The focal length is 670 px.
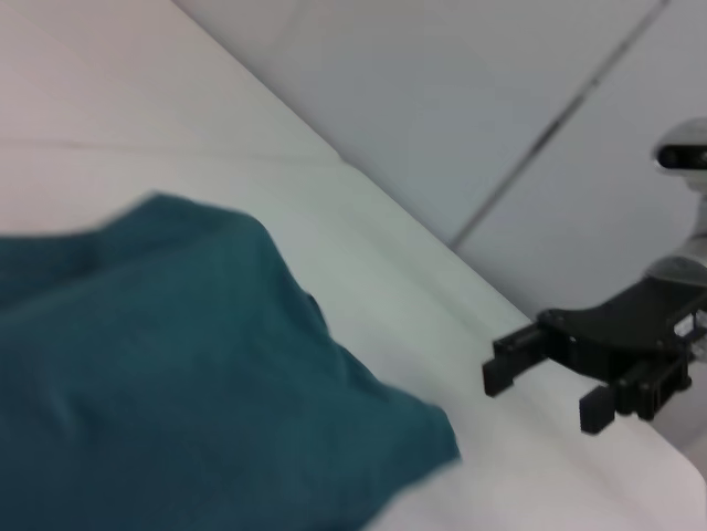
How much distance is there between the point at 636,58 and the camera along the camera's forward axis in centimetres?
71.9

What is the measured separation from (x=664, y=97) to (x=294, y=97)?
45.4 centimetres

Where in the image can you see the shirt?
(166, 375)

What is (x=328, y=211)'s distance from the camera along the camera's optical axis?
2.277ft

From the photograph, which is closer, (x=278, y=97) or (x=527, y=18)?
(x=527, y=18)

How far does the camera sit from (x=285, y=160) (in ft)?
2.423

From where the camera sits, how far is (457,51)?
2.622 feet

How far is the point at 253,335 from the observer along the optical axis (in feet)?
1.125

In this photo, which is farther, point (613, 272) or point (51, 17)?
point (613, 272)

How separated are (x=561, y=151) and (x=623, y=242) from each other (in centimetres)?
12.4

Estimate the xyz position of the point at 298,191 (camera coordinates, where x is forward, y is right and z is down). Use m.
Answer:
(0.688, -0.048, -0.080)

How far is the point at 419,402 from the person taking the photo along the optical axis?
1.103 ft

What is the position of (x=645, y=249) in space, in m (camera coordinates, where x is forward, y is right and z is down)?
(0.752, 0.332, -0.022)

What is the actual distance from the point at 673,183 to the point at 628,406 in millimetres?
456

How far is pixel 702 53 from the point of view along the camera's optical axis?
2.272 ft

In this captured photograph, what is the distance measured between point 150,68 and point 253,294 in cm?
45.2

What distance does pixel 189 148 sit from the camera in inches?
23.94

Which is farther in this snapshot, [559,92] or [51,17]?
[559,92]
